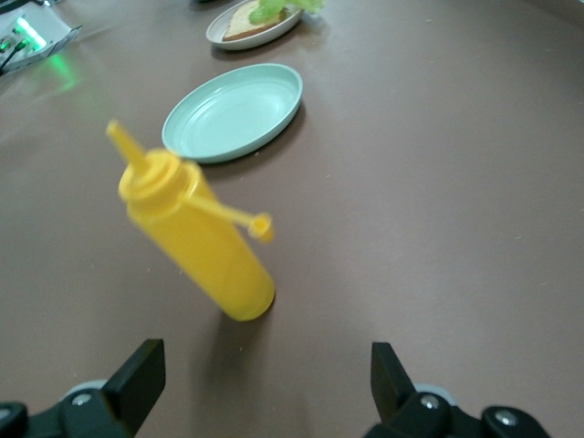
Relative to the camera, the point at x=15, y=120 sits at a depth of 74.9 centimetres.
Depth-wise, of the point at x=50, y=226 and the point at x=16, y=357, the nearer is the point at x=16, y=357.
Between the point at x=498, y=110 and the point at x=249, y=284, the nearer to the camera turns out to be the point at x=249, y=284.
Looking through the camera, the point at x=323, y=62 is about 52.0 centimetres away.
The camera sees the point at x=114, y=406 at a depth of 11.1 centimetres.
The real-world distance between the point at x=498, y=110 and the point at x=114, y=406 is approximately 39.8 centimetres.
